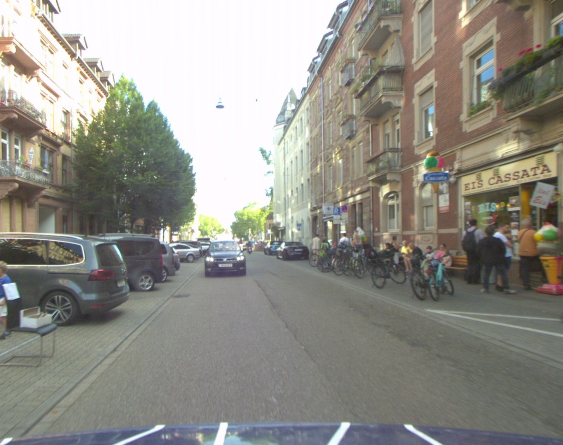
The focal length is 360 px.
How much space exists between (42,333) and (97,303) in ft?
6.41

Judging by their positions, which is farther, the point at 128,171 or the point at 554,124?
the point at 128,171

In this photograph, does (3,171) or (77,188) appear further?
(77,188)

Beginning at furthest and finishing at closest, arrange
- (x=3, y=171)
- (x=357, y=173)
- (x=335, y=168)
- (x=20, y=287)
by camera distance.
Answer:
1. (x=335, y=168)
2. (x=357, y=173)
3. (x=3, y=171)
4. (x=20, y=287)

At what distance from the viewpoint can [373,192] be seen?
2093cm

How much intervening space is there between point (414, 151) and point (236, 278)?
9335 millimetres

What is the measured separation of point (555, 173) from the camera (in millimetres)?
9943

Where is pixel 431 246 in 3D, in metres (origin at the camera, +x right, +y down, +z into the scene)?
(5.65, 0.98, 15.21)

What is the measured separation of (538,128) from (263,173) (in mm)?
65009

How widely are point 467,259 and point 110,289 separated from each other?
395 inches

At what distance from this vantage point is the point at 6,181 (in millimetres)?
16426

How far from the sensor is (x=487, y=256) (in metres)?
9.77

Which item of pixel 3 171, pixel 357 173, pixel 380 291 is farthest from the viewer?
pixel 357 173

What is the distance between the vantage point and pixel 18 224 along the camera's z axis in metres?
18.5

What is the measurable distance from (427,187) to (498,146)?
417cm

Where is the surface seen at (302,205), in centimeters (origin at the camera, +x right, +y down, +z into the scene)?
(178, -175, 3991)

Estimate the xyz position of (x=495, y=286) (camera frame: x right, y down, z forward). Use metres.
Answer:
(5.88, 1.88, 11.27)

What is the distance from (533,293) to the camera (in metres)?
10.2

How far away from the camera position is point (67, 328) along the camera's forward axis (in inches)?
228

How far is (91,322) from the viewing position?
5.98 meters

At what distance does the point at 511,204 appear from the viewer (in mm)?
11314

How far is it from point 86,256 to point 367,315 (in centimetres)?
580
